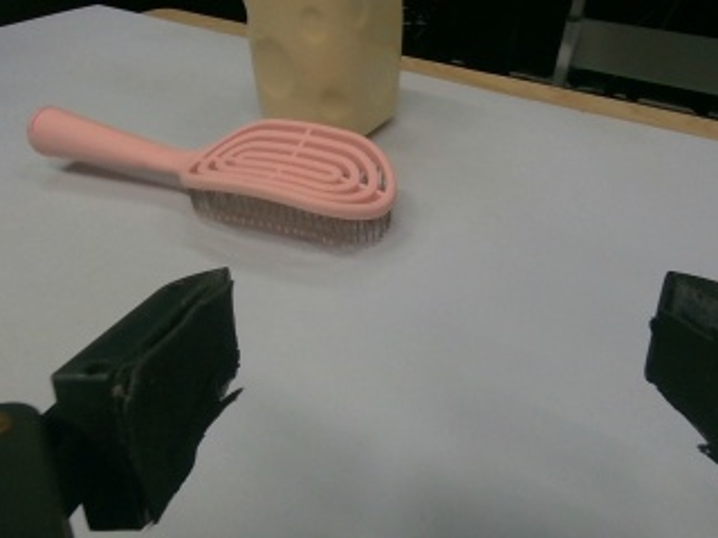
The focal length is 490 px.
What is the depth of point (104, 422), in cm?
6.0
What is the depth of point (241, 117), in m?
0.374
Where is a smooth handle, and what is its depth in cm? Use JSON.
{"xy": [70, 137], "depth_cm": 28.5}
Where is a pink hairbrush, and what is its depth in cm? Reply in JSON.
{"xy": [295, 178], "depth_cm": 24.8}
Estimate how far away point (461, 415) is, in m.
0.186
